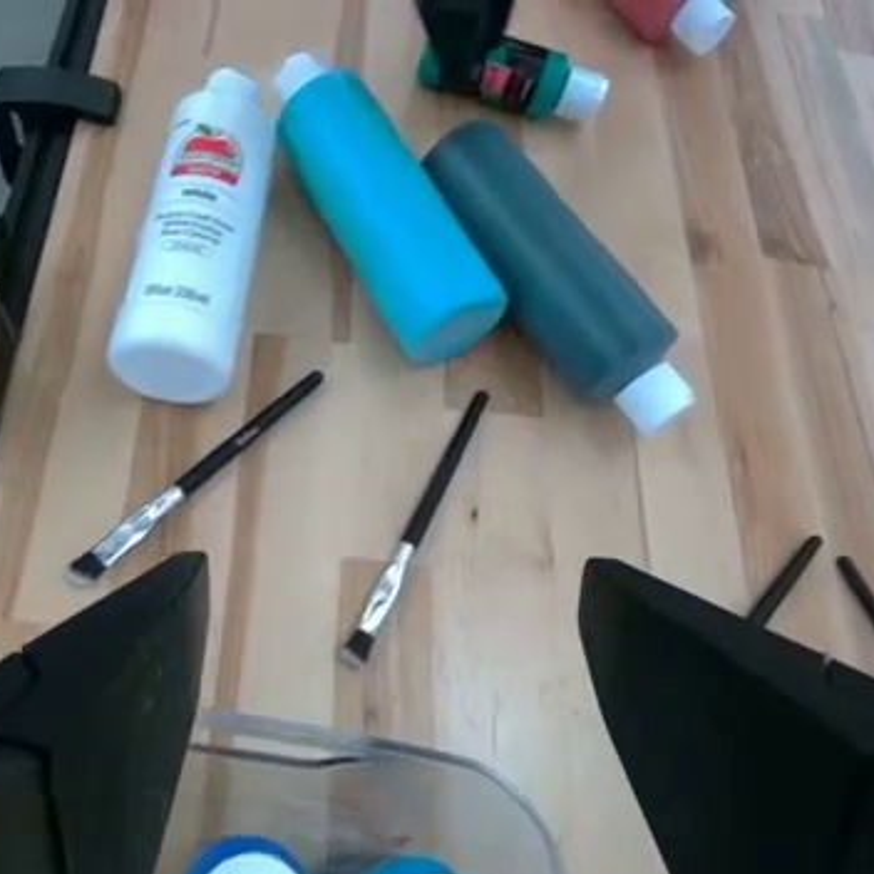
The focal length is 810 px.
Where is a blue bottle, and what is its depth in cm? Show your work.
Location: (433, 286)
Edges: (333, 234), (424, 173)
Span in the image = sqrt((424 - 333)**2 + (234 - 173)**2) = 110 px
Physical span ~ 4.8 cm
Depth = focal length * physical span / span in the image = 810 * 4.8 / 110 = 35.3 cm
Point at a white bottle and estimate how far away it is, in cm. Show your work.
Location: (180, 319)
Edges: (145, 222), (256, 249)
Span in the image = sqrt((256 - 145)**2 + (249 - 222)**2) = 114 px
Physical span ~ 4.6 cm
Depth = focal length * physical span / span in the image = 810 * 4.6 / 114 = 32.7 cm
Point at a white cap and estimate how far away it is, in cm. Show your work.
Location: (654, 398)
Edges: (629, 417), (681, 379)
Span in the image = sqrt((681 - 629)**2 + (417 - 379)**2) = 64 px
Physical span ~ 2.6 cm
Depth = focal length * physical span / span in the image = 810 * 2.6 / 64 = 32.9 cm
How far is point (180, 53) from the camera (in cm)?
42.6
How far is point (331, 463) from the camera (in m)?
0.339
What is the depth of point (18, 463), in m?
0.318
